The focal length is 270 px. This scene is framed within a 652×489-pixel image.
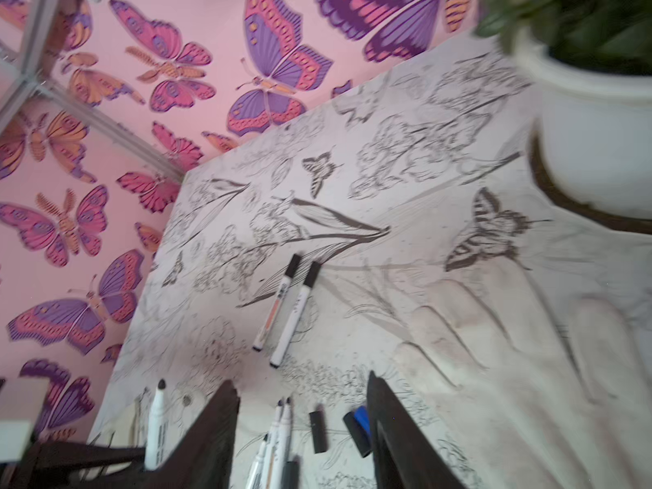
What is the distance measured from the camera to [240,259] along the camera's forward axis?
486 mm

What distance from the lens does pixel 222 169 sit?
665mm

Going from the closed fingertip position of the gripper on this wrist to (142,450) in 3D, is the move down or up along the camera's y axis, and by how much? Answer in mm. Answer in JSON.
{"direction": "down", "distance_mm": 101}

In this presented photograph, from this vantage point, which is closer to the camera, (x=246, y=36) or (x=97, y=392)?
(x=246, y=36)

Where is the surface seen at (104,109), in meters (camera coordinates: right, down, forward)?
(-0.564, -0.320, 0.642)

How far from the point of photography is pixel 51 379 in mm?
566

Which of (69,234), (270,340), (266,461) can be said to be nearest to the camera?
(266,461)

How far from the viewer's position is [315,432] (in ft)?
0.94

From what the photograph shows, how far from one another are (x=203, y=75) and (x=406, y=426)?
0.64m

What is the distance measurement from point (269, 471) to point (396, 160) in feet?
1.24

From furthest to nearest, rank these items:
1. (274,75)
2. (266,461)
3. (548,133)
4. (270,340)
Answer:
1. (274,75)
2. (270,340)
3. (266,461)
4. (548,133)

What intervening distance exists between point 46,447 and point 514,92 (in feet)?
1.71

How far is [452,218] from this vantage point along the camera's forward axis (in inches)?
12.05

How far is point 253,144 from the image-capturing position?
0.62 m

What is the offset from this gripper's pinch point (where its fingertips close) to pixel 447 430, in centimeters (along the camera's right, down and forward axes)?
(10.7, 9.4, 14.5)

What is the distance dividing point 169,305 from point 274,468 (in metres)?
0.41

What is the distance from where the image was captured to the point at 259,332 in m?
0.38

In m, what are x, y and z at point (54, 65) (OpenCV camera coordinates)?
(-0.596, -0.365, 0.542)

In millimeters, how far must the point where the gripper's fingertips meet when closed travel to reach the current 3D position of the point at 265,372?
297

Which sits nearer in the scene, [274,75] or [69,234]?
[274,75]

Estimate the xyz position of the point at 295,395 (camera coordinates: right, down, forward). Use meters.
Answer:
(-0.038, 0.166, 0.326)

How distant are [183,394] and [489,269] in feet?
1.53

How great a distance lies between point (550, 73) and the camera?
6.13 inches

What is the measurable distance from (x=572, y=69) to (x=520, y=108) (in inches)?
7.45

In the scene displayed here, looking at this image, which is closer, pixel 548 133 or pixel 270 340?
pixel 548 133

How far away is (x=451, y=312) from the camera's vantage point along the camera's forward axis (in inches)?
10.55

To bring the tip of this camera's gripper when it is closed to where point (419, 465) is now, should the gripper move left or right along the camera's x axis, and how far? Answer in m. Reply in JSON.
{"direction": "right", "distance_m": 0.029}
